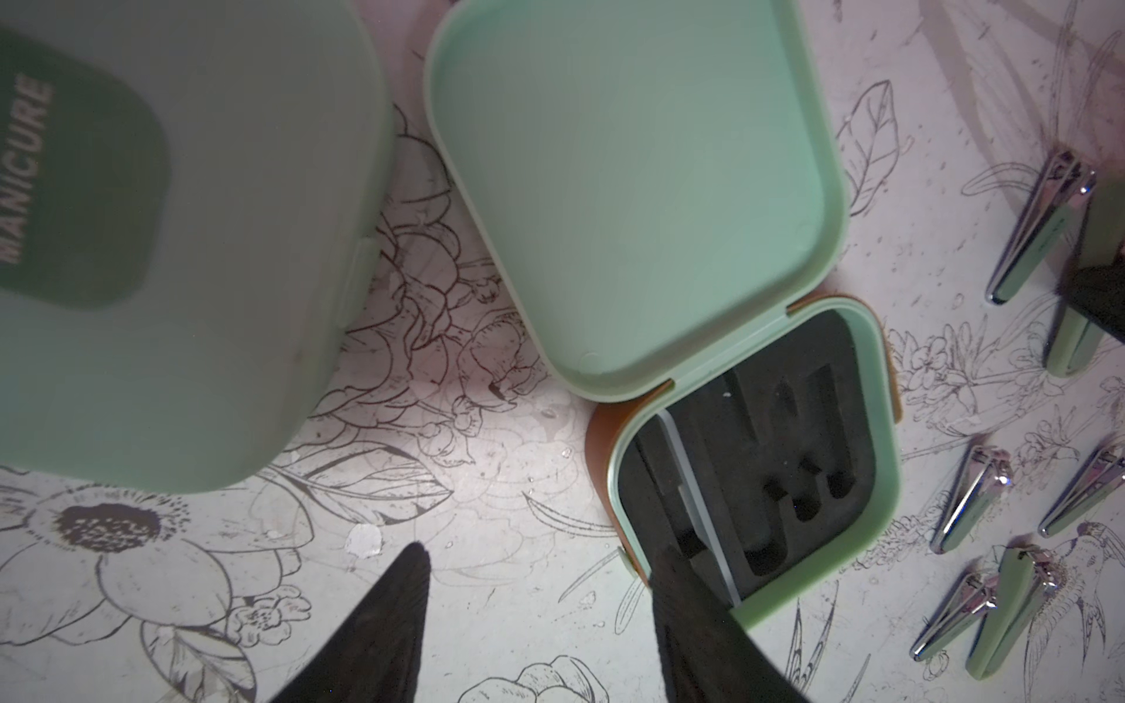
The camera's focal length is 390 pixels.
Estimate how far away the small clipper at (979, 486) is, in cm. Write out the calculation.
Physical size: about 5.4 cm
Opposite edges: (948, 551), (999, 448)
Apparent size = sqrt((999 - 948)^2 + (551 - 448)^2) = 115 px
Distance from the camera = focal length * physical size / apparent size = 390 * 5.4 / 115 = 18.3 cm
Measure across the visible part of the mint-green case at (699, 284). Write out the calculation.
Physical size: about 11.0 cm
Opposite edges: (530, 334), (841, 243)
Apparent size = sqrt((841 - 530)^2 + (334 - 243)^2) = 324 px
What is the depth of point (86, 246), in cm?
7.2
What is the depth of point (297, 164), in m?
0.077
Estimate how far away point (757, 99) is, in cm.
12.3
